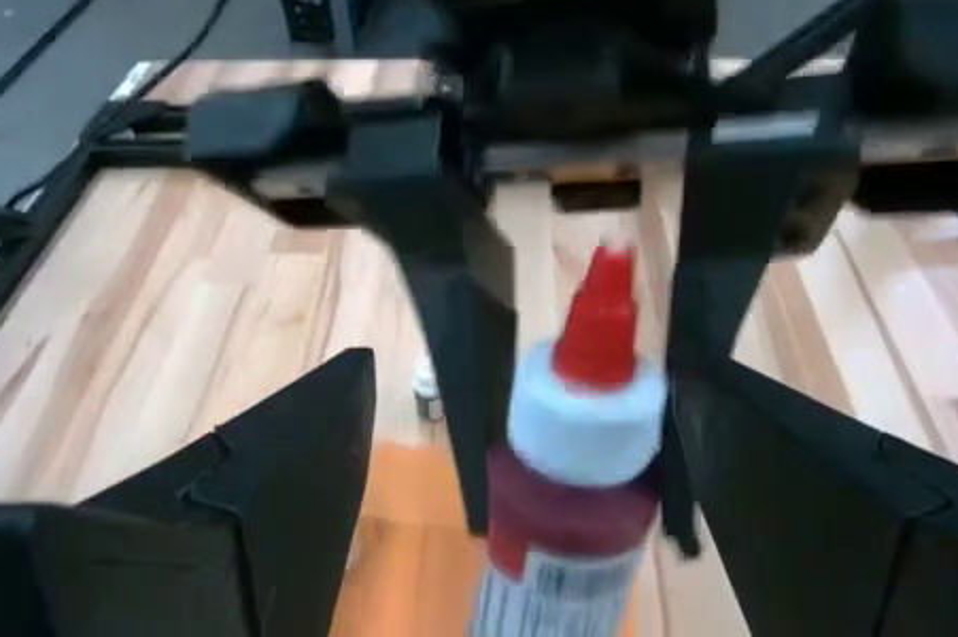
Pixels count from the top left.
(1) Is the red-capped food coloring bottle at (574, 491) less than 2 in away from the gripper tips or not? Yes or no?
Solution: yes
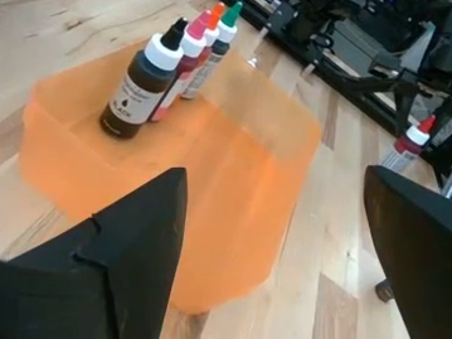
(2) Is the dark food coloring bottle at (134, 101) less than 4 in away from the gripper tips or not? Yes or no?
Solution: no
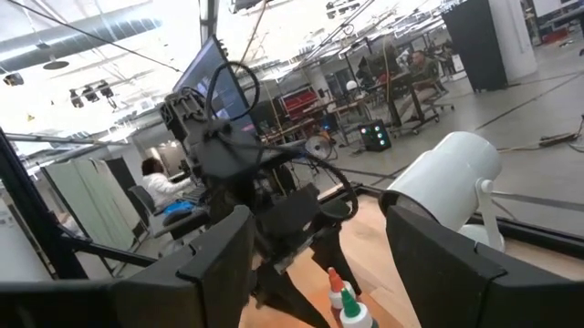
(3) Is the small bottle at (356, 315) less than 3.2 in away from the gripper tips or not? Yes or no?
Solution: no
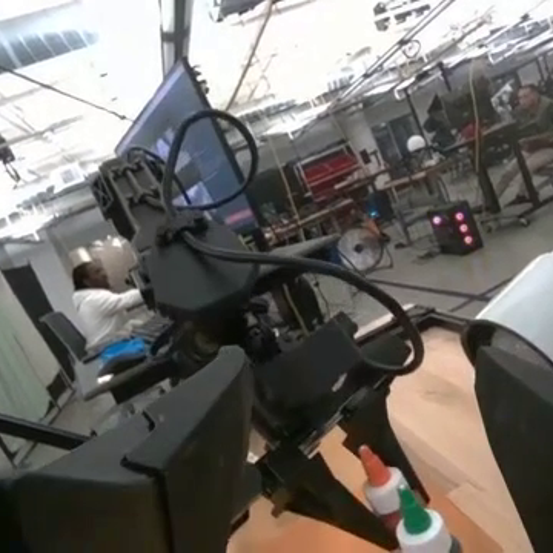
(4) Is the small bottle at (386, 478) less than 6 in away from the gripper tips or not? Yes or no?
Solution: no
